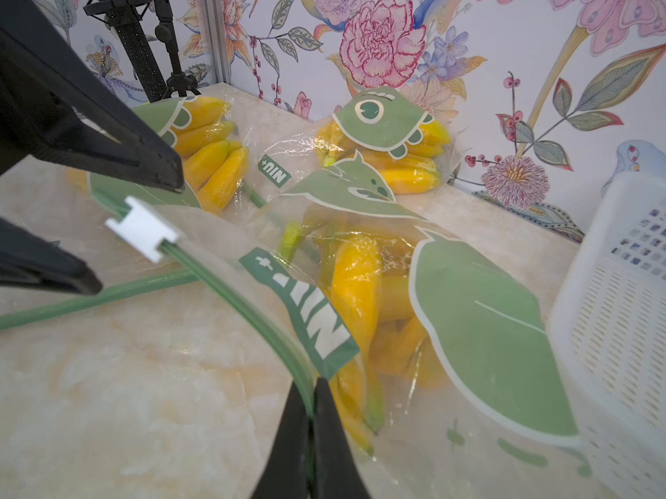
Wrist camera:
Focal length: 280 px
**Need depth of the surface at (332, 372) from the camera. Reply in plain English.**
I'd say 0.107 m.

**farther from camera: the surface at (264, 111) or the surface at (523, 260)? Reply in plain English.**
The surface at (264, 111) is the more distant one.

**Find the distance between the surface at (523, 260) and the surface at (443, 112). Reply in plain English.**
approx 0.254 m

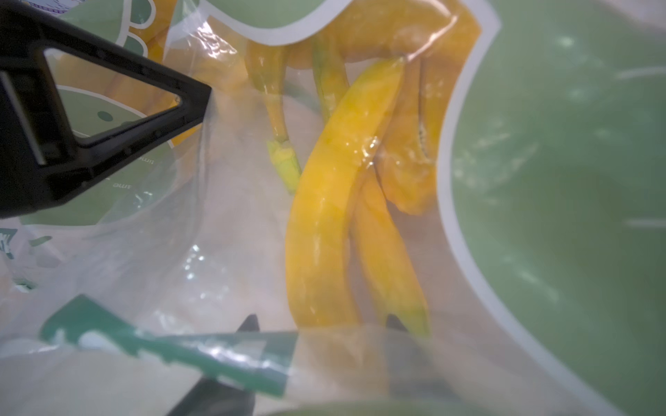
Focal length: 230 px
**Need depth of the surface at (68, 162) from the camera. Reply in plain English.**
I'd say 0.076 m.

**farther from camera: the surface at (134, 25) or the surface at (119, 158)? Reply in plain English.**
The surface at (134, 25) is the more distant one.

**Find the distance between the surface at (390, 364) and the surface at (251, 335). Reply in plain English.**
approx 0.064 m

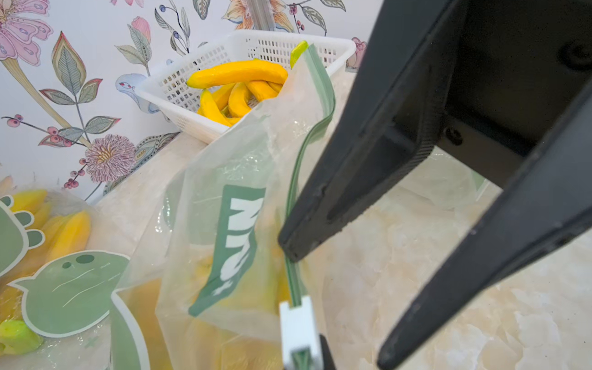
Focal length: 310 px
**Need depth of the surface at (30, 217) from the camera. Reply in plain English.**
I'd say 0.429 m.

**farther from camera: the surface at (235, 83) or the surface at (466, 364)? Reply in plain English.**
The surface at (235, 83) is the more distant one.

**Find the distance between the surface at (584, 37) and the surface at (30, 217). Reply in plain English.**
approx 0.559 m

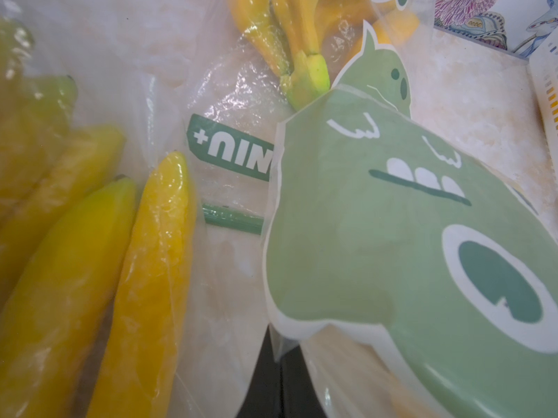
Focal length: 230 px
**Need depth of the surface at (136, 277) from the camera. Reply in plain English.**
I'd say 0.112 m.

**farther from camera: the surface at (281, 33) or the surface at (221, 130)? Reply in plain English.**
The surface at (281, 33) is the more distant one.

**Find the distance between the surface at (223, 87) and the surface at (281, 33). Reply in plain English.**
approx 0.061 m

